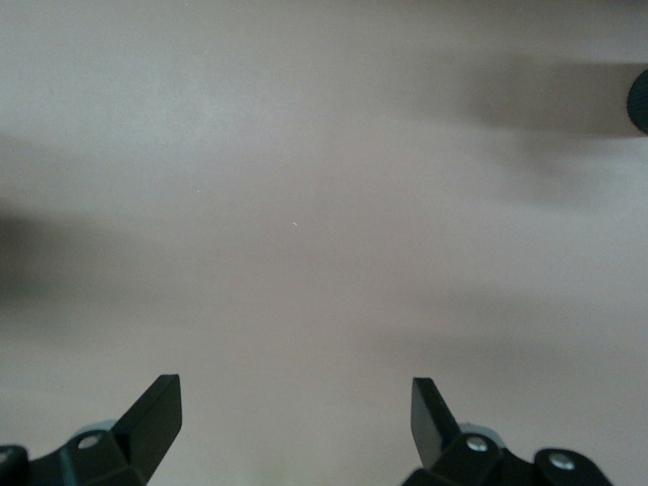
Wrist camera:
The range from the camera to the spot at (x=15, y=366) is 640 mm.
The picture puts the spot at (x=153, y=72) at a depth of 557 mm.
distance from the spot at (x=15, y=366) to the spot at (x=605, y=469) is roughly 965 mm
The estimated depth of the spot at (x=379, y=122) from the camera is 553 mm.
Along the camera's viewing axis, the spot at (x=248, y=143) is 566 mm out.
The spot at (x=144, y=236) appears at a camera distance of 596 mm.
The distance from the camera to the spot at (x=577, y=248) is 567 mm.
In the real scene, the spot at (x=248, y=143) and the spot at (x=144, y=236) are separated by 212 mm, point to point.
